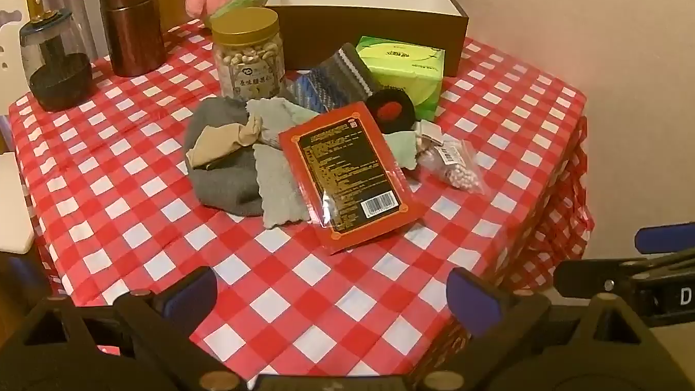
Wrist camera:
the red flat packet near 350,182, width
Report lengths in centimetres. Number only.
10.8

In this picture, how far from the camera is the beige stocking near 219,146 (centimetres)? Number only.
43.0

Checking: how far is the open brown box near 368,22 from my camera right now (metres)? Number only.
0.578

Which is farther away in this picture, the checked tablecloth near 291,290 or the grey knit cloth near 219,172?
grey knit cloth

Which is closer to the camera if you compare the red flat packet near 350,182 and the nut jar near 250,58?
red flat packet

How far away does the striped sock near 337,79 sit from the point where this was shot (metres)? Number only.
0.506

